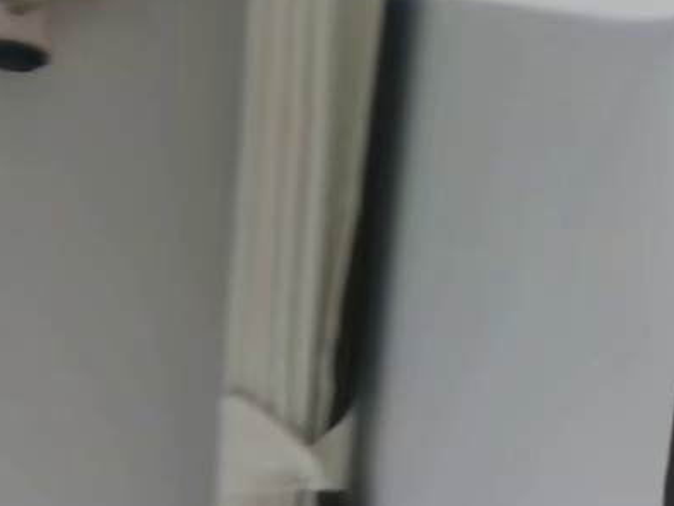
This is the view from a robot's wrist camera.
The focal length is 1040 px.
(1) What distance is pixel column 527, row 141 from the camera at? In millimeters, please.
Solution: Approx. 754 mm
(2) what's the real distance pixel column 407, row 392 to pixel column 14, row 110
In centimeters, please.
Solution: Approx. 59.8 cm
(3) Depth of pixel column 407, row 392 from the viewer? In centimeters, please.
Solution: Approx. 97.6 cm
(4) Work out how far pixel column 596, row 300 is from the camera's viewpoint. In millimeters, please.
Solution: Approx. 640 mm
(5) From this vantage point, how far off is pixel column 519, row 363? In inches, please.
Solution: Approx. 29.3 in
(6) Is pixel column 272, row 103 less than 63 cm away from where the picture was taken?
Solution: Nope
